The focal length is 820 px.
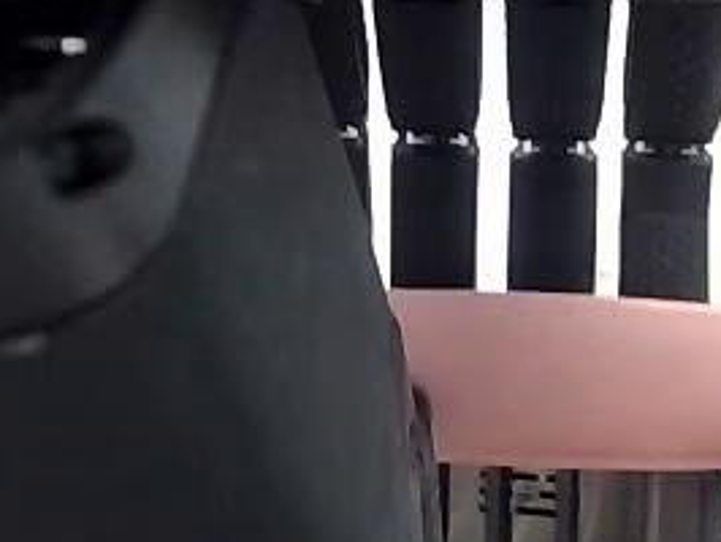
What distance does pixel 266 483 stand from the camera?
70 millimetres

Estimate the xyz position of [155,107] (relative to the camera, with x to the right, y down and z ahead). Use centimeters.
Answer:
(-1.2, -1.0, 5.4)

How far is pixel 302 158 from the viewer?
6.6 cm

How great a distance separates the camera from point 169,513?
70 mm

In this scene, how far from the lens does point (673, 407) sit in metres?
0.119

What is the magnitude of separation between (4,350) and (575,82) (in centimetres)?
9.5

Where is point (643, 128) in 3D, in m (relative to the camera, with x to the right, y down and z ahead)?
(0.046, -0.023, 0.126)

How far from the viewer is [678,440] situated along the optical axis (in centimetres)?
12.0

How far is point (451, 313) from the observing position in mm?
123

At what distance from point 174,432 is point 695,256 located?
3.98 inches

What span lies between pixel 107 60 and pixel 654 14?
91mm

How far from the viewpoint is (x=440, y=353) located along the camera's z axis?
12.6 cm

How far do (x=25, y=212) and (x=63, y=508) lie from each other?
0.026 metres

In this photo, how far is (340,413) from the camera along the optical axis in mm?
73

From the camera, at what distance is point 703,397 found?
0.118 m

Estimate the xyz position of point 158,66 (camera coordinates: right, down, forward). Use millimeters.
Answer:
(-12, -13, 53)
